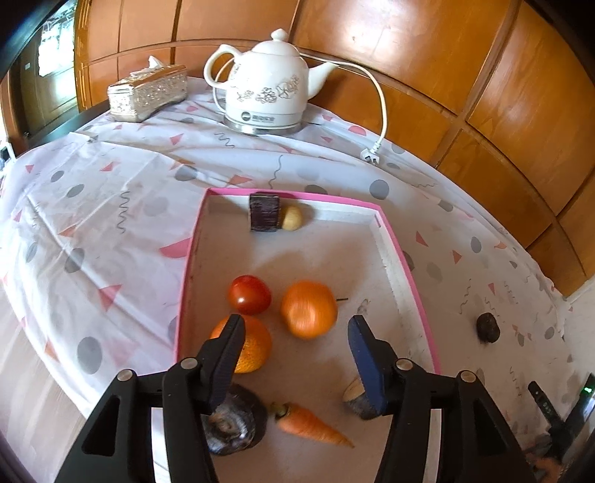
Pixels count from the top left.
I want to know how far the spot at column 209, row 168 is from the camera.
The camera is 0.262 m from the spot at column 209, row 168.
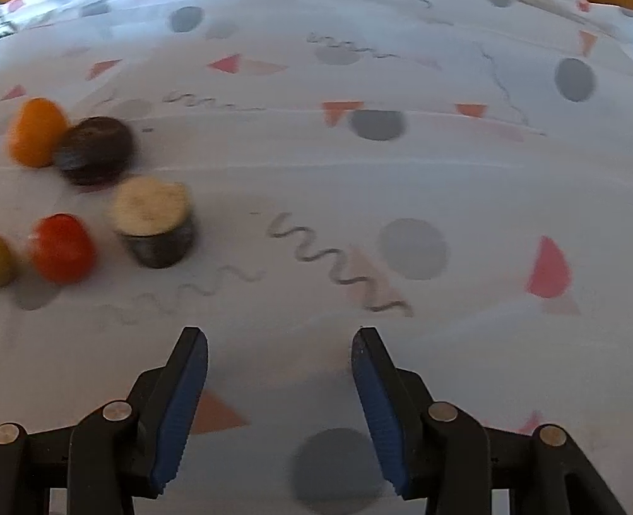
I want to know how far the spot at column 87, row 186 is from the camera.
The camera is 0.171 m from the spot at column 87, row 186.
